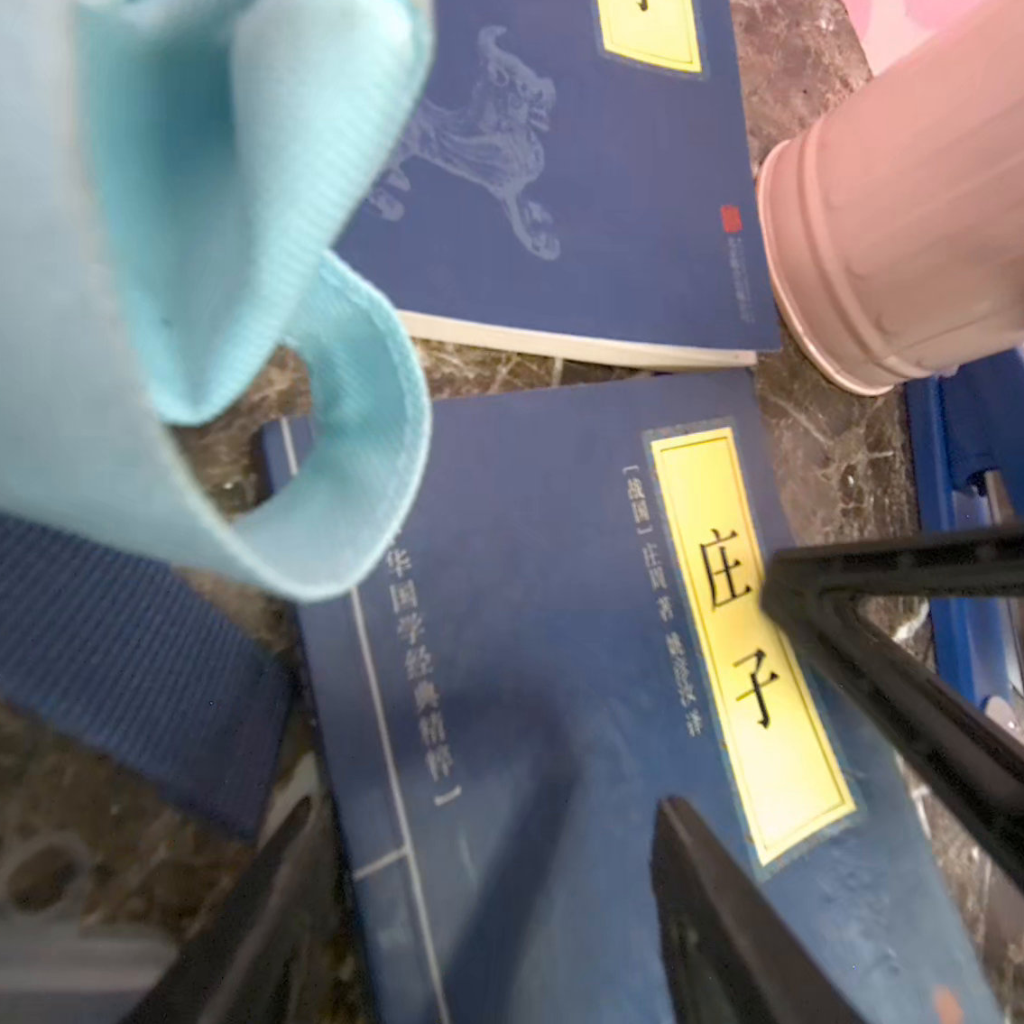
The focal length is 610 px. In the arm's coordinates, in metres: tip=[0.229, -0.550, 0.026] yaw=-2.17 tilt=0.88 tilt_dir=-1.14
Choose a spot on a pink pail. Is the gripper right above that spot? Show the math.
Pink pail: pixel (961, 180)
Going straight down, the gripper lands at: (456, 822)
Error right in the picture ≈ 0.121 m
Error up in the picture ≈ 0.136 m
Picture right, in the arm's axes = (cos(yaw), sin(yaw)) = (cos(-2.17), sin(-2.17)) = (-0.564, -0.826)
Picture up, in the arm's axes = (-sin(yaw), cos(yaw)) = (0.826, -0.564)
Move = error right × picture right + error up × picture up = 0.121 × (-0.564, -0.826) + 0.136 × (0.826, -0.564) = (0.044, -0.177) m
New position = tip + move = (0.229, -0.550) + (0.044, -0.177) = (0.273, -0.727) m
Distance to move = √(0.044² + (-0.177)²) = 0.182 m
Lined up (within 0.02 m)? 0.182 ≥ 0.02, so no
